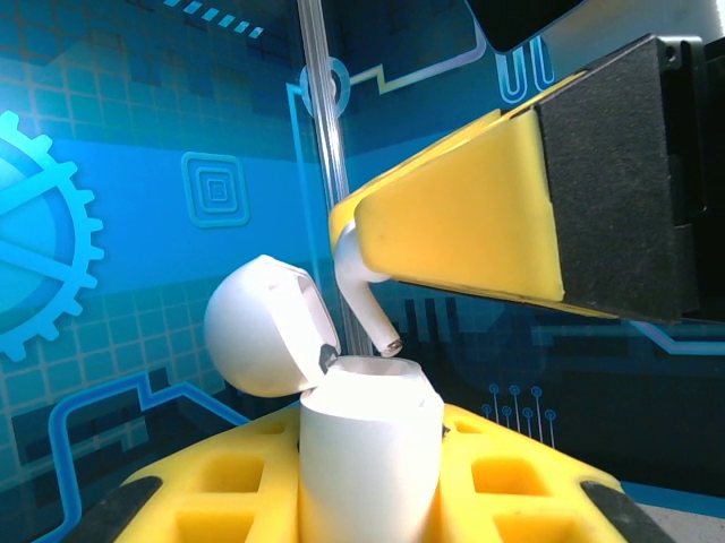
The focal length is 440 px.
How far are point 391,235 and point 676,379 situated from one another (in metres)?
0.719

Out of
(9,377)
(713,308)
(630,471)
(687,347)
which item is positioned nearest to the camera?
(713,308)

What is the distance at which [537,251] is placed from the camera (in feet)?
0.257

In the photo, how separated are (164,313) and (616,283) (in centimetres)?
61.4

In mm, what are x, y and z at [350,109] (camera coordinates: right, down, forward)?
(-24, -322, 877)

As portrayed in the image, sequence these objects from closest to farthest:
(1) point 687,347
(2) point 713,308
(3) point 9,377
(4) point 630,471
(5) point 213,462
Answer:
(5) point 213,462, (2) point 713,308, (3) point 9,377, (1) point 687,347, (4) point 630,471

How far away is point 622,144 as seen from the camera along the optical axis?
0.082m

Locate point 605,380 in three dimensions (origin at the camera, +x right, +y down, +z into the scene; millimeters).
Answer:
(378, 171, 680)

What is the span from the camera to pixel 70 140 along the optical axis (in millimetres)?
526

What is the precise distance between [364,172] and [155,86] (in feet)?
1.306

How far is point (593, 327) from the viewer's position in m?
0.681

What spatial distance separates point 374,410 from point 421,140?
2.597 feet

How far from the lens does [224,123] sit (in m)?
0.715

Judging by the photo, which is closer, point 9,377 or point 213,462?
point 213,462

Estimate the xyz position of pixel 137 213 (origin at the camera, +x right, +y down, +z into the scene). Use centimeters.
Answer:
(-30.1, -7.7, 58.6)

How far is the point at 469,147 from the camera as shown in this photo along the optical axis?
7.9cm

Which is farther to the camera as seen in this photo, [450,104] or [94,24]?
[450,104]

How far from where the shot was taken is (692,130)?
98 mm

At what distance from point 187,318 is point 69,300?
0.155 metres

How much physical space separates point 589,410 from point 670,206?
2.365 feet

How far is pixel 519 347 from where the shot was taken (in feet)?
2.461

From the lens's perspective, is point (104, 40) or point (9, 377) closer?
point (9, 377)

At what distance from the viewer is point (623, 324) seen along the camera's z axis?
65.6 centimetres
